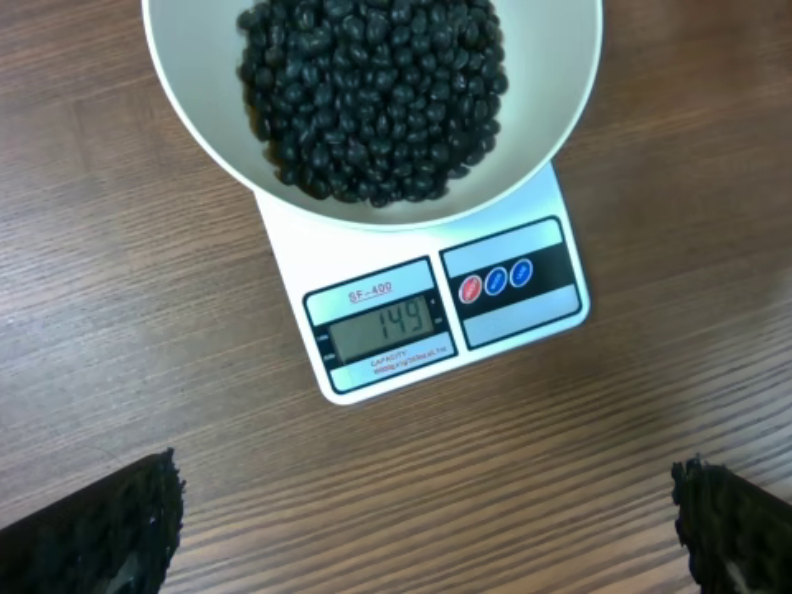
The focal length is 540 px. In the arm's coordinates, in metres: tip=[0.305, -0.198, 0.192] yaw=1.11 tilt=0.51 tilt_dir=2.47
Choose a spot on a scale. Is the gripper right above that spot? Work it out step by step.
Scale: pixel (563, 223)
Where the gripper would land: (399, 375)
Offset right in the image ~ 0.087 m
Offset up in the image ~ 0.082 m
Image right, in the arm's axes = (cos(yaw), sin(yaw)) = (cos(1.11), sin(1.11)) = (0.445, 0.896)
Image up, in the arm's axes = (-sin(yaw), cos(yaw)) = (-0.896, 0.445)
Move = offset right * image right + offset up * image up = 0.087 * (0.445, 0.896) + 0.082 * (-0.896, 0.445) = (-0.035, 0.114) m
New position = tip + move = (0.305, -0.198) + (-0.035, 0.114) = (0.270, -0.084) m
Length of the move = sqrt((-0.035)**2 + 0.114**2) = 0.119 m
Lined up (within 0.02 m)? 0.119 >= 0.02, so no
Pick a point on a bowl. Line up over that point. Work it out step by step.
Bowl: pixel (197, 83)
Where the gripper would land: (399, 375)
Offset right in the image ~ -0.083 m
Offset up in the image ~ 0.120 m
Image right, in the arm's axes = (cos(yaw), sin(yaw)) = (cos(1.11), sin(1.11)) = (0.445, 0.896)
Image up, in the arm's axes = (-sin(yaw), cos(yaw)) = (-0.896, 0.445)
Move = offset right * image right + offset up * image up = -0.083 * (0.445, 0.896) + 0.120 * (-0.896, 0.445) = (-0.144, -0.021) m
New position = tip + move = (0.305, -0.198) + (-0.144, -0.021) = (0.161, -0.219) m
Length of the move = sqrt((-0.144)**2 + (-0.021)**2) = 0.146 m
Lined up before moving (within 0.02 m)? 0.146 >= 0.02, so no
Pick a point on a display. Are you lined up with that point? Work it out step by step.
Display: pixel (391, 322)
Where the gripper would land: (399, 375)
Offset right in the image ~ -0.005 m
Offset up in the image ~ 0.028 m
Image right, in the arm's axes = (cos(yaw), sin(yaw)) = (cos(1.11), sin(1.11)) = (0.445, 0.896)
Image up, in the arm's axes = (-sin(yaw), cos(yaw)) = (-0.896, 0.445)
Move = offset right * image right + offset up * image up = -0.005 * (0.445, 0.896) + 0.028 * (-0.896, 0.445) = (-0.027, 0.008) m
New position = tip + move = (0.305, -0.198) + (-0.027, 0.008) = (0.278, -0.190) m
Length of the move = sqrt((-0.027)**2 + 0.008**2) = 0.028 m
Lined up (within 0.02 m)? 0.028 >= 0.02, so no
